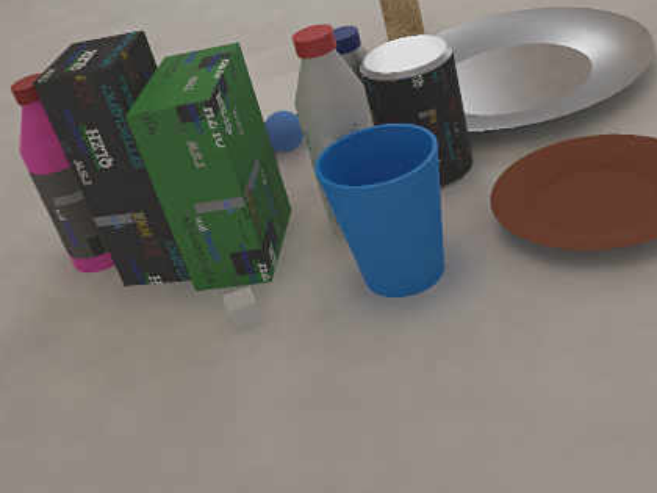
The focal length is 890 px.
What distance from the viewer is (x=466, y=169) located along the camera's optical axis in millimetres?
731

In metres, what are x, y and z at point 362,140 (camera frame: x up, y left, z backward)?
(0.076, -0.024, -0.631)

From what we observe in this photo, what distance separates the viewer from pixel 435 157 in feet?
1.905

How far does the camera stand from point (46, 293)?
74.8cm

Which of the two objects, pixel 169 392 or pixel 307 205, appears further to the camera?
pixel 307 205

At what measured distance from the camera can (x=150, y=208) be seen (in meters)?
0.672

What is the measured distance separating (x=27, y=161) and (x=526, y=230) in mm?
392

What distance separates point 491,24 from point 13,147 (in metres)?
0.569

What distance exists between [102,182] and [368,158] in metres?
0.202

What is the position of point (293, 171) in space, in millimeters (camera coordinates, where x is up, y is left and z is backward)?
(69, 32, -818)

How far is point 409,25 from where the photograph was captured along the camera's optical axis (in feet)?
3.221

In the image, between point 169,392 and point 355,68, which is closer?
point 169,392

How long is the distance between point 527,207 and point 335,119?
0.518ft

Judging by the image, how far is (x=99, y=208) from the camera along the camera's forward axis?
0.682m

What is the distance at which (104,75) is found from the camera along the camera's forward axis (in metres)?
0.610

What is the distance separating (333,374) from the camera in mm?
579
